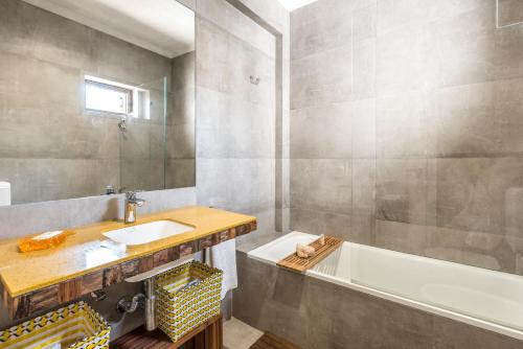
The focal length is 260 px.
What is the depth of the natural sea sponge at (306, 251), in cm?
210.6
